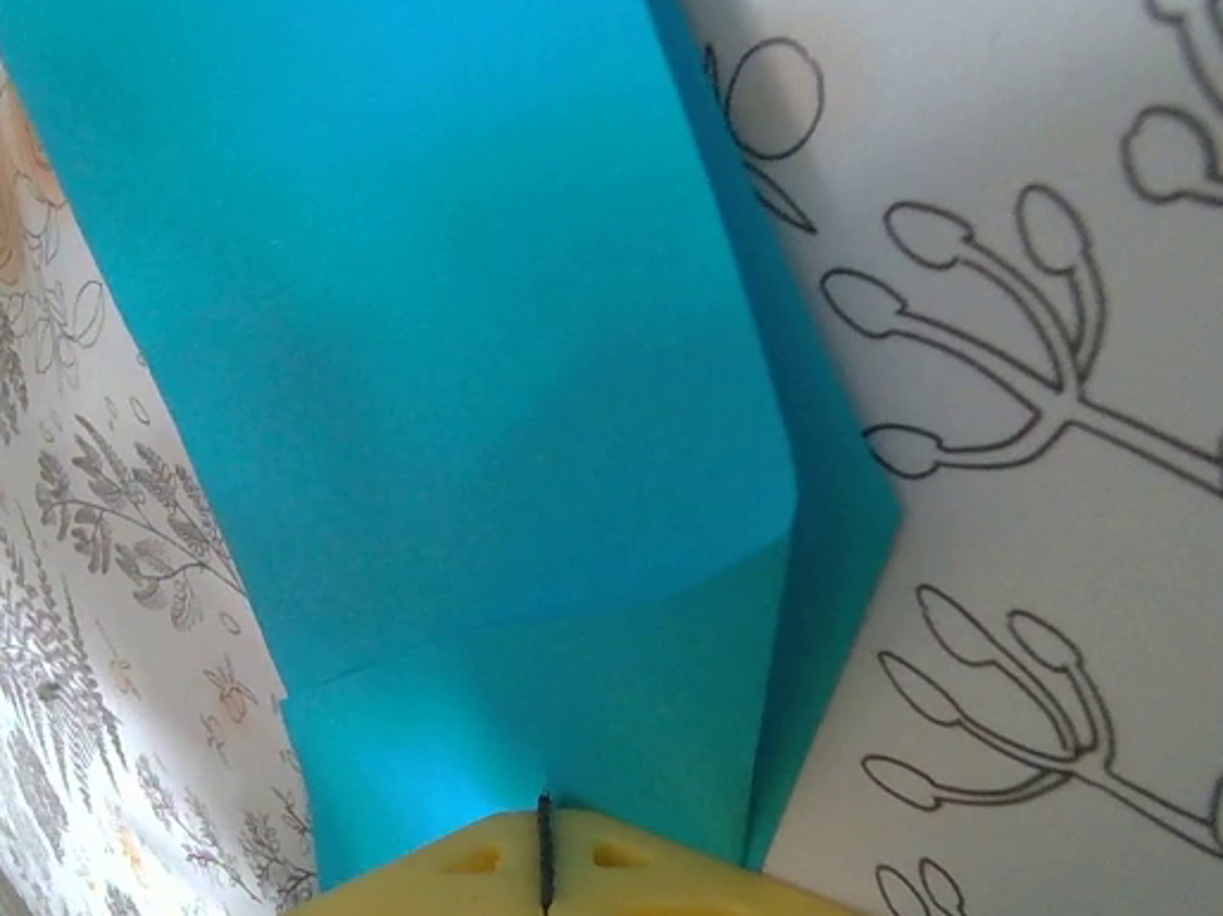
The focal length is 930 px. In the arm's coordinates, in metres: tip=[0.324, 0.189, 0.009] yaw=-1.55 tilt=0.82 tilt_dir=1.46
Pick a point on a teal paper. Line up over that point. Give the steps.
Teal paper: pixel (438, 253)
Going straight down, the gripper lands at: (561, 847)
Gap right in the picture ~ -0.011 m
Gap up in the picture ~ 0.058 m
Picture right, in the arm's axes = (cos(yaw), sin(yaw)) = (cos(-1.55), sin(-1.55)) = (0.021, -1.000)
Picture up, in the arm's axes = (-sin(yaw), cos(yaw)) = (1.000, 0.021)
Move = gap right * picture right + gap up * picture up = -0.011 * (0.021, -1.000) + 0.058 * (1.000, 0.021) = (0.058, 0.012) m
Goal = tip + move = (0.324, 0.189) + (0.058, 0.012) = (0.382, 0.201) m
Length of the move = sqrt(0.058**2 + 0.012**2) = 0.059 m
Already lined up (within 0.02 m)? 0.059 >= 0.02, so no
